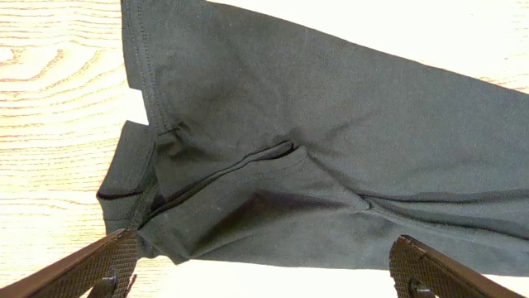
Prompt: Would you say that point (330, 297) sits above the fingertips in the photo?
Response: no

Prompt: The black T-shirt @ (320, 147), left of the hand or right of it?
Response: right

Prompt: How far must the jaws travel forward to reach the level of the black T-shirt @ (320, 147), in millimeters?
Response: 151

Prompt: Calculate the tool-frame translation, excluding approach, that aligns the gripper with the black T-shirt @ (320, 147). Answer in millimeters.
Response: 50 right and 34 down

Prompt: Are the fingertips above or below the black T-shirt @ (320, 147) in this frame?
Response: below

